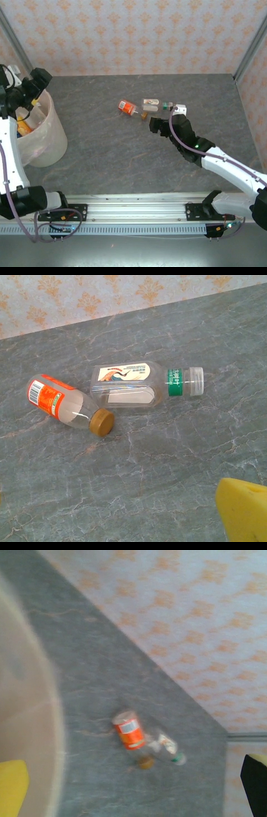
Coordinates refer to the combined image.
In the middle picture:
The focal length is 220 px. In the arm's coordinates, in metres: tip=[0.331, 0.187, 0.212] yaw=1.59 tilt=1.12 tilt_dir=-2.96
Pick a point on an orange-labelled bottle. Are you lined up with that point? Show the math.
Orange-labelled bottle: at (63, 407)
Where the gripper would land if lowered straight down: (161, 536)
Offset right in the image ≈ -0.115 m
Offset up in the image ≈ 0.167 m
Image right, in the arm's axes = (cos(yaw), sin(yaw)) = (cos(1.59), sin(1.59)) = (-0.019, 1.000)
Image up, in the arm's axes = (-sin(yaw), cos(yaw)) = (-1.000, -0.019)
Move = offset right * image right + offset up * image up = -0.115 * (-0.019, 1.000) + 0.167 * (-1.000, -0.019) = (-0.165, -0.118) m
Goal = tip + move = (0.331, 0.187) + (-0.165, -0.118) = (0.166, 0.069) m
Distance to move = sqrt((-0.165)^2 + (-0.118)^2) = 0.203 m
Lined up (within 0.02 m)? 0.203 >= 0.02, so no
